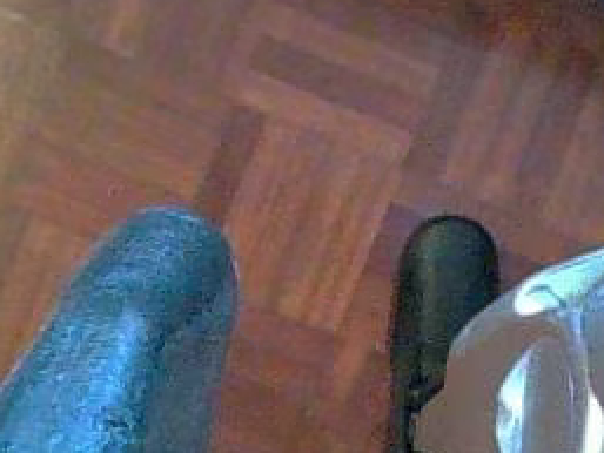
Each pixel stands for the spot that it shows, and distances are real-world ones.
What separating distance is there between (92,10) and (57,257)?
0.587ft

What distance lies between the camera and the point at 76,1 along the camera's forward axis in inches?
27.30

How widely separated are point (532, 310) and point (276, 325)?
0.39m

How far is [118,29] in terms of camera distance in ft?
2.27

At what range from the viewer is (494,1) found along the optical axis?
0.68 m

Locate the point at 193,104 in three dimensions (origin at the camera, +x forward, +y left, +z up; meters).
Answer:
(0.692, 0.077, 0.088)

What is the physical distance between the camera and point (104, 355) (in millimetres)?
71

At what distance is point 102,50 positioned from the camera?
694 mm

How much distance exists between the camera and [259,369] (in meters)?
0.70

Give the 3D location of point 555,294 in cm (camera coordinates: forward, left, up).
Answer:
(31.1, -8.5, -2.3)

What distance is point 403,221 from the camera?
0.69 metres

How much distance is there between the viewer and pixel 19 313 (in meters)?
0.70

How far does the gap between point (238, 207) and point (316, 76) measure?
0.11 m

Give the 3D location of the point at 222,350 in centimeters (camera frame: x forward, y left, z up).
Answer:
(10.1, 0.8, -1.3)

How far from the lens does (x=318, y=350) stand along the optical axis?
694 millimetres
